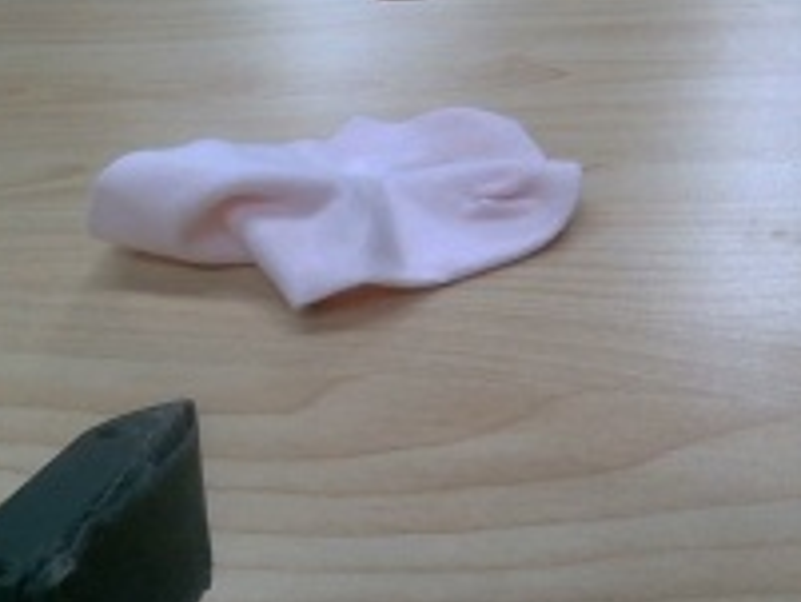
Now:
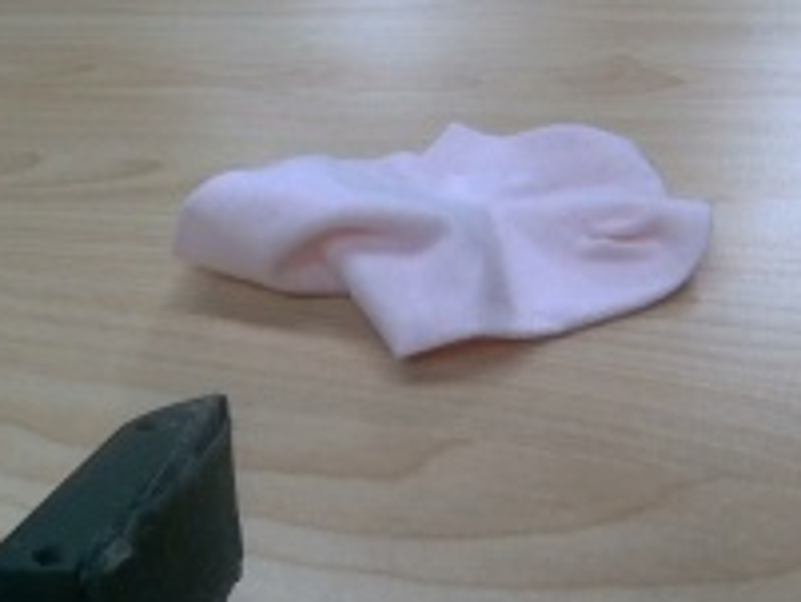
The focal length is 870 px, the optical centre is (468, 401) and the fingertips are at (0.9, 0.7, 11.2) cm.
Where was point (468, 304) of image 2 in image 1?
[356, 256]
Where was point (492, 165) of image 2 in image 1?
[387, 146]
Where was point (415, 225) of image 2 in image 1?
[307, 190]
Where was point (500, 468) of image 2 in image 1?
[387, 396]
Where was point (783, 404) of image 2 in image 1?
[650, 329]
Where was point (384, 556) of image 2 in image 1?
[279, 475]
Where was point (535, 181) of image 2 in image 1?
[426, 157]
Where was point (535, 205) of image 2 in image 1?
[425, 175]
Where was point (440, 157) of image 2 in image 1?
[342, 143]
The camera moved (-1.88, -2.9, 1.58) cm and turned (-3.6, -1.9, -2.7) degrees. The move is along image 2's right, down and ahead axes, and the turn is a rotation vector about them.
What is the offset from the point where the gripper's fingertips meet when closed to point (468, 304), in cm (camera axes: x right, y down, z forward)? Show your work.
Same point in image 1: (356, 256)
Lens distortion: small
Without the rotation = (356, 256) rotated by (3.6, 1.9, 2.7) degrees = (392, 195)
Disparity in y = 195 - 304 = -109 px
Pixels from centre = 195 - 401 = -206 px
Depth = (focal length · move down - pixels from centre · move ahead) / disparity = (870 · (-2.9) - (-206) · 1.58) / (-109) = (-2523 - (-325.48)) / (-109) = -2197.52 / (-109) = 20.2 cm
Right of the camera = (x - centre x) · depth / focal length = (468 - 468) · 20.2 / 870 = 0.0 cm
Down from the camera = (y - centre y) · depth / focal length = (304 - 401) · 20.2 / 870 = -2.3 cm
Offset = (right, down, depth) - fingertips = (0.0, -2.3, 20.2) - (0.9, 0.7, 11.2) = (-0.9, -3.0, 9.0) cm
If I closed now, would that point be between the fingertips? no
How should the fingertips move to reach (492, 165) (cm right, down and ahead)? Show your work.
Same point in image 1: (387, 146)
Lens distortion: small
Without the rotation = (387, 146) rotated by (3.6, 1.9, 2.7) degrees = (428, 83)
Disparity in y = 83 - 165 = -82 px
Pixels from centre = 83 - 401 = -318 px
Depth = (focal length · move down - pixels from centre · move ahead) / disparity = (870 · (-2.9) - (-318) · 1.58) / (-82) = (-2523 - (-502.44)) / (-82) = -2020.56 / (-82) = 24.6 cm
Right of the camera = (x - centre x) · depth / focal length = (492 - 468) · 24.6 / 870 = 0.7 cm
Down from the camera = (y - centre y) · depth / focal length = (165 - 401) · 24.6 / 870 = -6.7 cm
Offset = (right, down, depth) - fingertips = (0.7, -6.7, 24.6) - (0.9, 0.7, 11.2) = (-0.2, -7.4, 13.4) cm
If I closed now, would that point be between the fingertips? no
